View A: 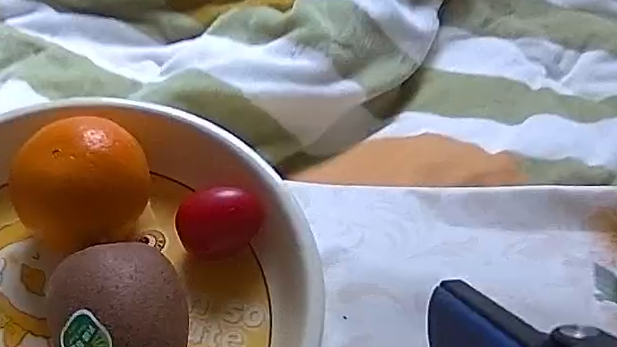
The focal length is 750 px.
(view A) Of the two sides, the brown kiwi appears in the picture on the left.
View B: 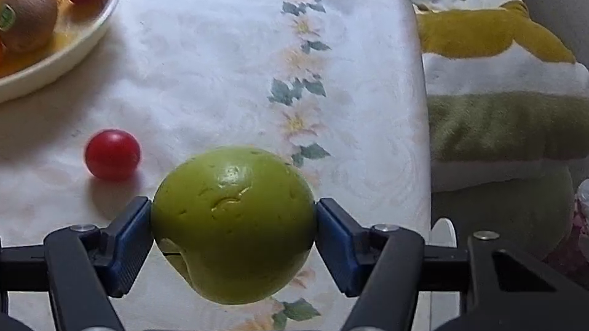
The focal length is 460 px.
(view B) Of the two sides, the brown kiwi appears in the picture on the left.
